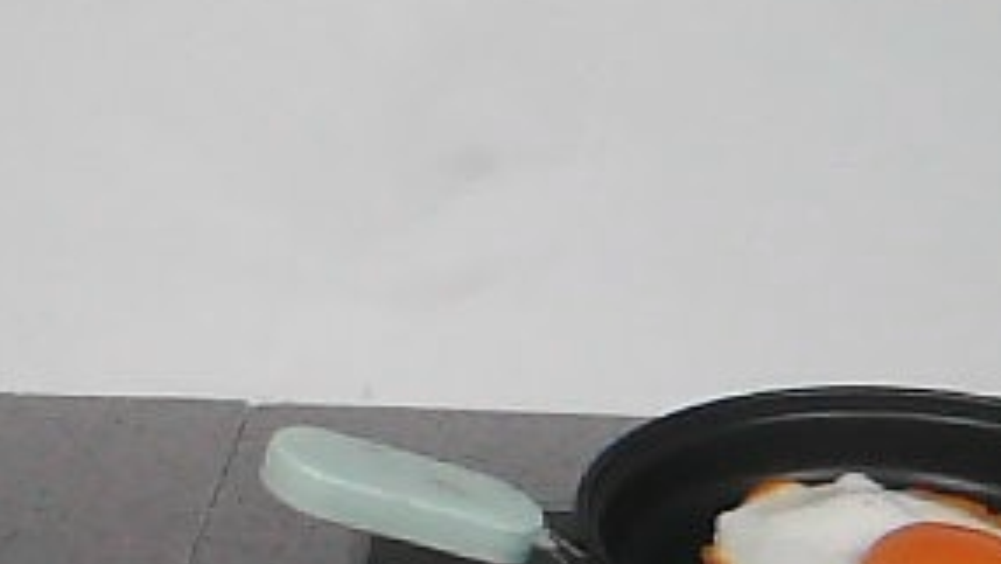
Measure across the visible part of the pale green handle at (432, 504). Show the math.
True size ≈ 6.4 cm
Edges: (268, 457), (540, 535)
Size in pixels = √((540 - 268)² + (535 - 457)²) = 283 px
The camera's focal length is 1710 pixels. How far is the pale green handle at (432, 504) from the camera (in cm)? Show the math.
Distance from the camera = focal length × true size / size in pixels = 1710 × 6.4 / 283 = 38.7 cm
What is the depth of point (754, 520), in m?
0.449
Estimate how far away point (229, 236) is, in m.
0.689
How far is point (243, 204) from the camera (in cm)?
68.2
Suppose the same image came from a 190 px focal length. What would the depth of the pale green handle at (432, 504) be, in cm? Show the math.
Distance from the camera = focal length × true size / size in pixels = 190 × 6.4 / 283 = 4.3 cm
